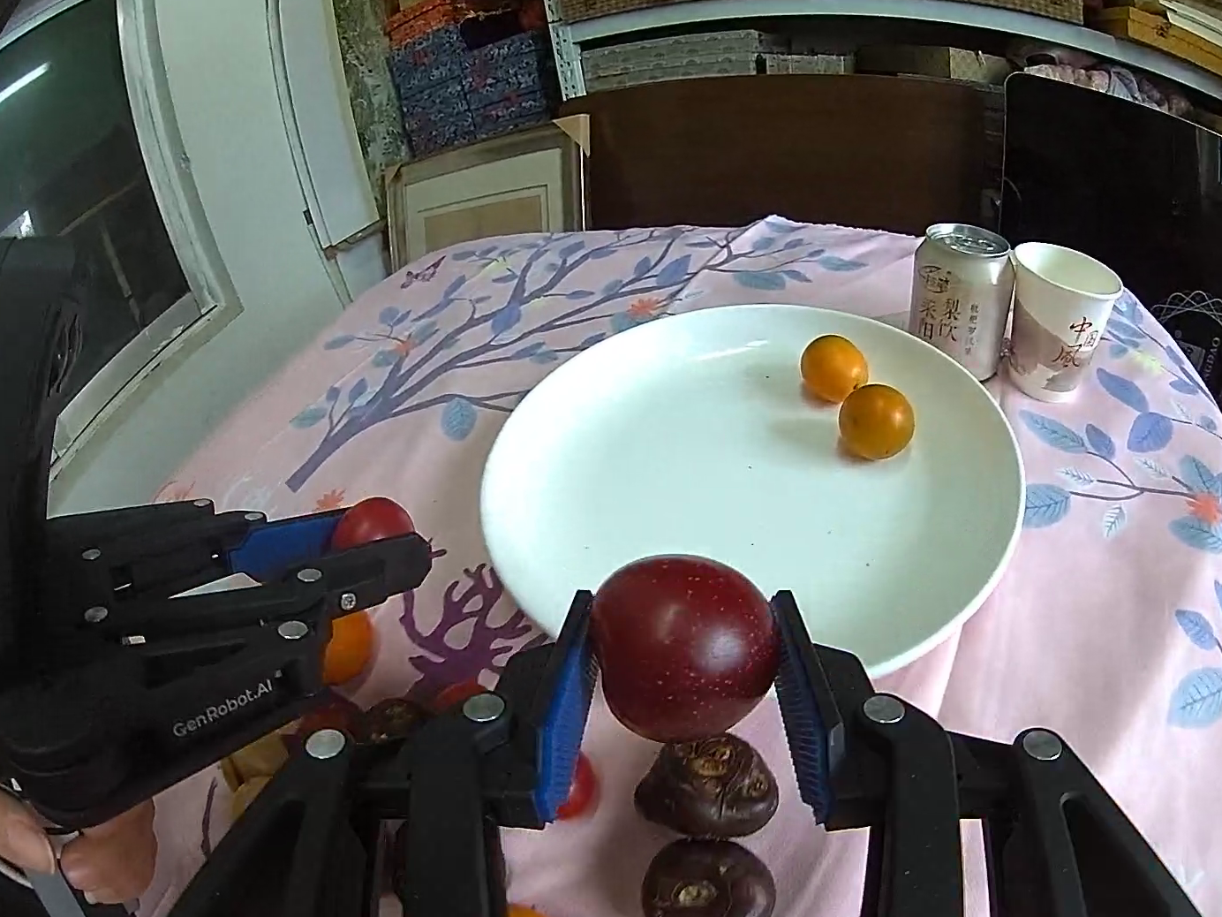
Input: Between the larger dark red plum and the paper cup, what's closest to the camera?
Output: the larger dark red plum
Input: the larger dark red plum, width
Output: approximately 1.3 in
